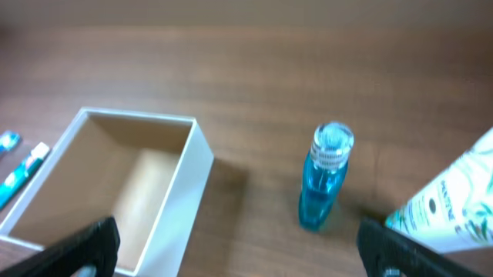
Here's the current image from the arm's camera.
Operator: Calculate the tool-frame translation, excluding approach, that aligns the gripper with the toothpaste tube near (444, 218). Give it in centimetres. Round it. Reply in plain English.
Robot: To line the gripper up with the toothpaste tube near (444, 218) in its own frame, it should move 15 cm right and 7 cm down.
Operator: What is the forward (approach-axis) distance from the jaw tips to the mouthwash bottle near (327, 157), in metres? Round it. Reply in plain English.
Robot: The remaining forward travel before the fingers are even with the mouthwash bottle near (327, 157) is 0.10 m.
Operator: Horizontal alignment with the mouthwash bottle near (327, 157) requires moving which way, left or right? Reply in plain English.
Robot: Measured against the claw, the mouthwash bottle near (327, 157) lies right.
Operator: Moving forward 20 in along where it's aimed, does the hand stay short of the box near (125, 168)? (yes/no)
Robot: no
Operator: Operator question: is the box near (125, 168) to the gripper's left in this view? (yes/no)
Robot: yes
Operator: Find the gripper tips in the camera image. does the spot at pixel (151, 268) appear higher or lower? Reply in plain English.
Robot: The spot at pixel (151, 268) is lower in the camera image.
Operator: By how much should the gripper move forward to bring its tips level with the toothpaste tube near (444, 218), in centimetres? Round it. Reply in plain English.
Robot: The along-axis distance from the fingertips to the toothpaste tube near (444, 218) works out to 8 cm.
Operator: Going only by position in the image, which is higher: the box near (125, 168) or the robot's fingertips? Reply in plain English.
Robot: The box near (125, 168) is higher in the image.
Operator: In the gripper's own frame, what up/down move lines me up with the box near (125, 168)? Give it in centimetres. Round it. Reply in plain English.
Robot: The up/down offset of the box near (125, 168) from the tool axis, in gripper coordinates, is 15 cm down.
